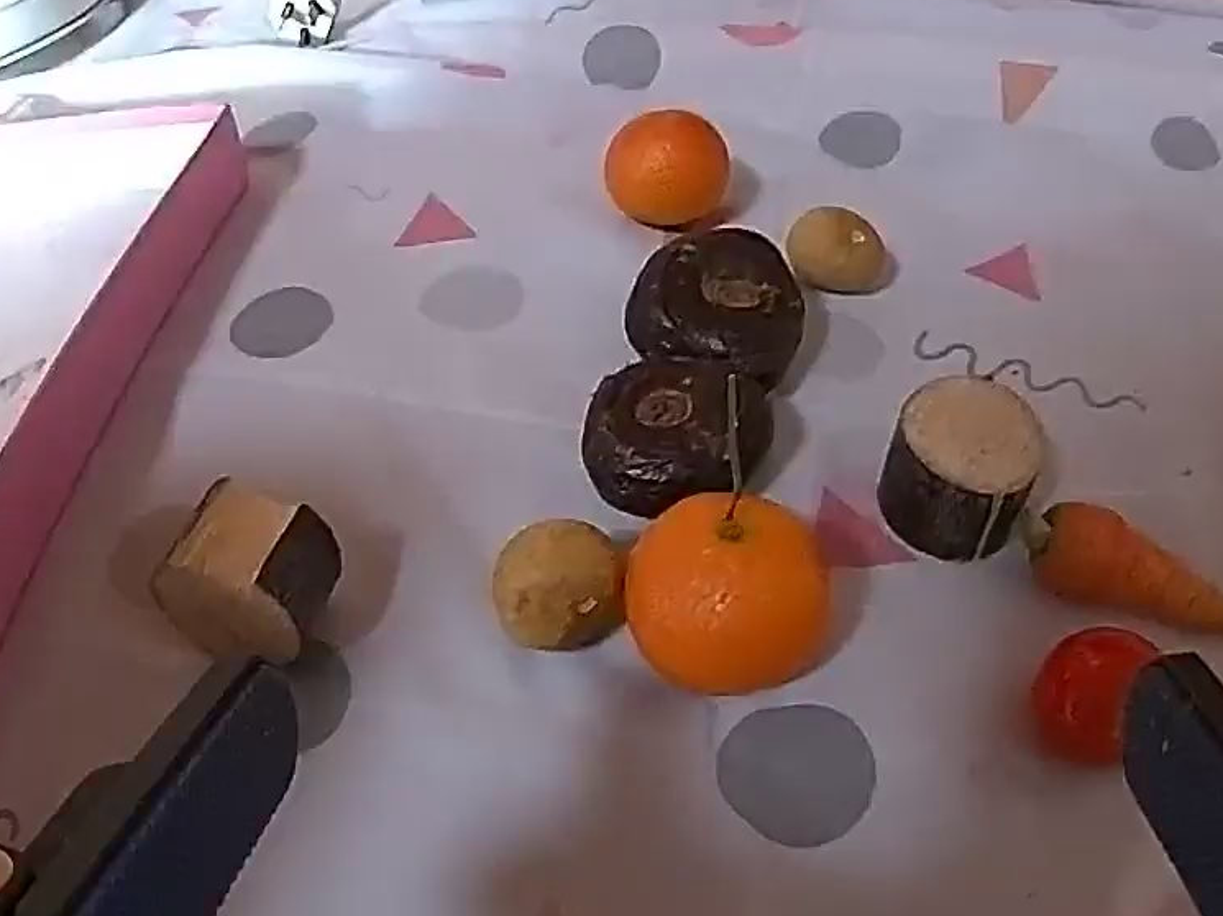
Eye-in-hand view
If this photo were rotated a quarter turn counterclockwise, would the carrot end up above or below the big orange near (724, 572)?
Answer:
above
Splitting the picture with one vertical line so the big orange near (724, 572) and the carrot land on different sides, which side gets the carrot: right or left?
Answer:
right
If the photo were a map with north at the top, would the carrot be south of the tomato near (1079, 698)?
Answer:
no
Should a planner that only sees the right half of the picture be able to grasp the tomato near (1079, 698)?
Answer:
yes
